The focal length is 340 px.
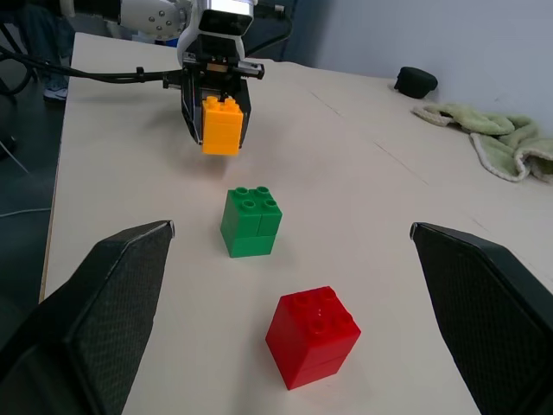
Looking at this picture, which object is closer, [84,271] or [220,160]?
[84,271]

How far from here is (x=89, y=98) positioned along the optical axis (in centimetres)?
38.2

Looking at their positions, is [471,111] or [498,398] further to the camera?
[471,111]

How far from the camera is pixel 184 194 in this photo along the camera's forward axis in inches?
11.21

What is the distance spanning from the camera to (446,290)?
0.08 metres

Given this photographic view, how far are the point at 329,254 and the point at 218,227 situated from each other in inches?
3.50

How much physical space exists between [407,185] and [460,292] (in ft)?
1.15

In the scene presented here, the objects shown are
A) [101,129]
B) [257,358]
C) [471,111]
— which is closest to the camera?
[257,358]

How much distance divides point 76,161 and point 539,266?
0.43 metres

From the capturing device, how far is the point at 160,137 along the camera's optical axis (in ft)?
1.15

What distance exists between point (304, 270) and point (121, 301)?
190mm

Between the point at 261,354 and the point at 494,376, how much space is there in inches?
5.44

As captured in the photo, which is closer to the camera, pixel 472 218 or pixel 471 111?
pixel 472 218

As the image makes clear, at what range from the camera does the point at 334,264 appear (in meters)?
0.26

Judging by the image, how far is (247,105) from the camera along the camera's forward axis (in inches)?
12.52

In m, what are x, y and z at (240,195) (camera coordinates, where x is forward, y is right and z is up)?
(0.233, -0.022, 0.007)

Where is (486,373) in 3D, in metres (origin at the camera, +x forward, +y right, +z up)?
(0.067, 0.043, -0.034)

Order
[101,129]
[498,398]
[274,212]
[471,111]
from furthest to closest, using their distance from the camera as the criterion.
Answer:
[471,111], [101,129], [274,212], [498,398]

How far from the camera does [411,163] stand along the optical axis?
46.6 centimetres

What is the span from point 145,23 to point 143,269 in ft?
1.15

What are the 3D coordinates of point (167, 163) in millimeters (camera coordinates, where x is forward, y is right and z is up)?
(316, -98, 39)

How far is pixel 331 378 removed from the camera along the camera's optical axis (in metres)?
0.18

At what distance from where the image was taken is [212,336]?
0.19 m
